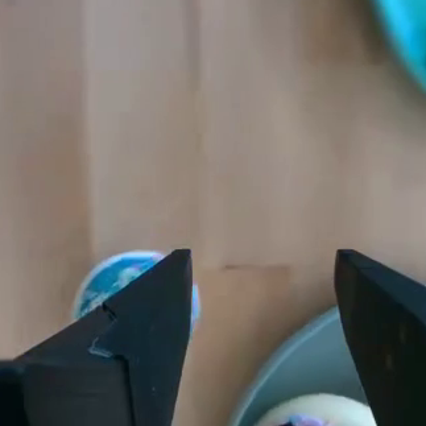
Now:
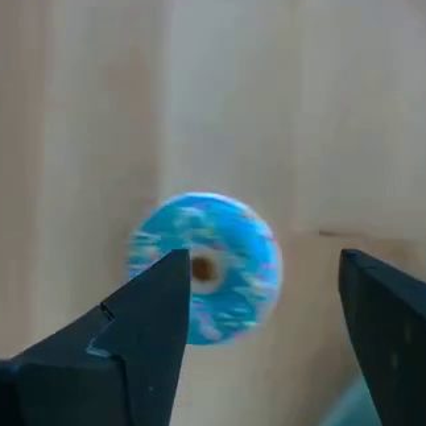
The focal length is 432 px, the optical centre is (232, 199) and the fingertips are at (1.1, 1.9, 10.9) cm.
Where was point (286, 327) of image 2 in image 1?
[204, 343]
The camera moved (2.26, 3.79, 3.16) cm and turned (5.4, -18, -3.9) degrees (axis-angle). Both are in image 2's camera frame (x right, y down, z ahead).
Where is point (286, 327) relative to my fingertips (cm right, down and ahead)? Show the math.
Match in image 1: (204, 343)
Lens distortion: small
Corrected for the turn = (204, 343) rotated by (-5.4, 18, 3.9) degrees = (332, 397)
Disparity in y = 397 − 327 = 70 px
Pixels from centre = 397 − 199 = 198 px
Depth = (focal length × move down − pixels from centre × move ahead) / disparity = (432 × 3.79 − 198 × 3.16) / 70 = (1637.28 − 625.68) / 70 = 1011.6 / 70 = 14.5 cm
Right of the camera = (x − centre x) × depth / focal length = (286 − 232) × 14.5 / 432 = 1.8 cm
Down from the camera = (y − centre y) × depth / focal length = (327 − 199) × 14.5 / 432 = 4.3 cm
From the fingertips = (right, down, depth) − fingertips = (1.8, 4.3, 14.5) − (1.1, 1.9, 10.9) = (0.7, 2.4, 3.6) cm
Would closing now pinch that exact spot? no
